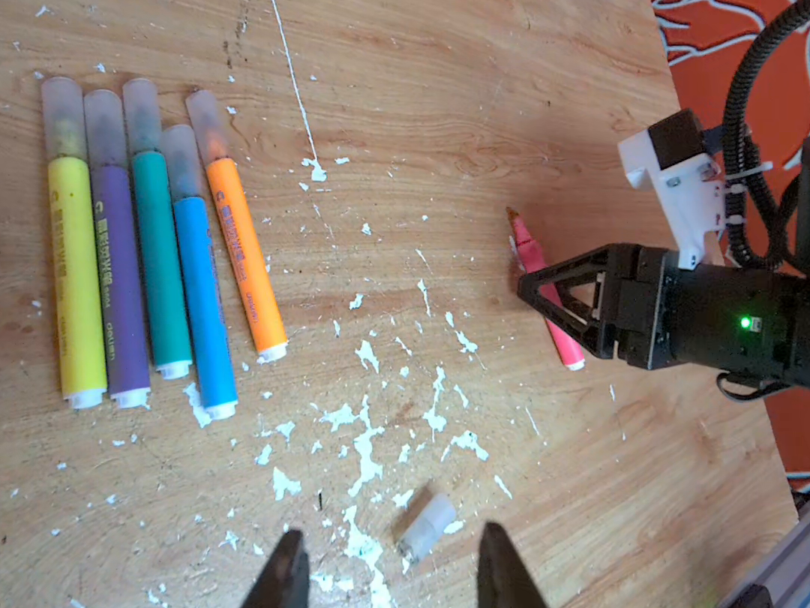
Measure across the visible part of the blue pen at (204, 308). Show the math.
Actual size ~ 13.4 cm
Edges: (176, 126), (222, 418)
Size in the image = sqrt((222 - 176)**2 + (418 - 126)**2) = 296 px
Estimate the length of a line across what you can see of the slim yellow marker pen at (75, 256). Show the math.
Actual size ~ 14.0 cm
Edges: (62, 77), (86, 407)
Size in the image = sqrt((86 - 62)**2 + (407 - 77)**2) = 331 px
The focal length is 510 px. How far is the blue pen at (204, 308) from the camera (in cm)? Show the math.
Depth = focal length * actual size / size in the image = 510 * 13.4 / 296 = 23.1 cm
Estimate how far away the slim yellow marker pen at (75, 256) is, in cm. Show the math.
Depth = focal length * actual size / size in the image = 510 * 14.0 / 331 = 21.6 cm
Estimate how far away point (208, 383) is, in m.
0.231
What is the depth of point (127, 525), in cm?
21.0
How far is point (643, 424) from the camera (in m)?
0.434
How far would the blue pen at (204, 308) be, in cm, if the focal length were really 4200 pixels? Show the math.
Depth = focal length * actual size / size in the image = 4200 * 13.4 / 296 = 190.1 cm
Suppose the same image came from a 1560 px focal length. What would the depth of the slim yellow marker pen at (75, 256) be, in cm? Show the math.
Depth = focal length * actual size / size in the image = 1560 * 14.0 / 331 = 66.0 cm
